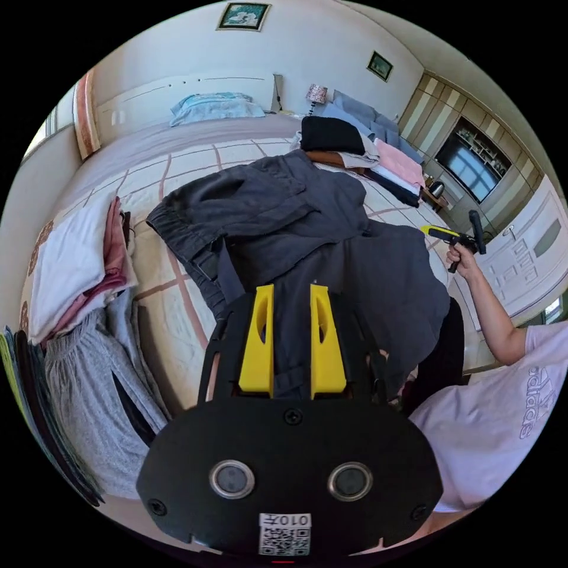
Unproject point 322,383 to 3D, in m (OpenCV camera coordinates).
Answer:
(0.016, 0.039, 0.062)

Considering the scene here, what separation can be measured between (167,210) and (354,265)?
37.5 centimetres

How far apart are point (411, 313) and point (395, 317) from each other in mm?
54

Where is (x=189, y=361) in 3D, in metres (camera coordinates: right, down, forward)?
(-0.137, 0.101, 0.201)

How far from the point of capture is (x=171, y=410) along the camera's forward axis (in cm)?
16.1

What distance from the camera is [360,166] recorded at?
21.70 inches

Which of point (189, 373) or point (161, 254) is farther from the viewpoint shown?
point (161, 254)

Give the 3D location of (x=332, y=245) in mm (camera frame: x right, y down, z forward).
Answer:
(84, -80, 284)

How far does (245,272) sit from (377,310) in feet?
0.790

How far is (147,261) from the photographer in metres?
0.254

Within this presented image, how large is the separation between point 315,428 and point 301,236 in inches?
10.89

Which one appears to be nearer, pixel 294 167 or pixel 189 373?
pixel 189 373

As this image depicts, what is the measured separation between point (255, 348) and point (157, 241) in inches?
13.66

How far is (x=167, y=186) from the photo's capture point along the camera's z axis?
357 mm

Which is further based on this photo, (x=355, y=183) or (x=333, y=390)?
(x=355, y=183)

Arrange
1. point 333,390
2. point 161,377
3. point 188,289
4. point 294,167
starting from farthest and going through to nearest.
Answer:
point 294,167 > point 188,289 > point 161,377 > point 333,390

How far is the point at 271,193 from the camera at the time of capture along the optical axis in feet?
1.169

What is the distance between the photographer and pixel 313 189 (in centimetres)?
40.7

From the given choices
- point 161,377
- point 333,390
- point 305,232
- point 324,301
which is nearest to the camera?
point 333,390

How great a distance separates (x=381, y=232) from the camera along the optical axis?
1.221ft

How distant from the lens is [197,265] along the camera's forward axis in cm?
24.8

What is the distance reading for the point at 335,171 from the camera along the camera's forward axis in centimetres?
57.6

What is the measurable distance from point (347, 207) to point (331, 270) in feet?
0.774
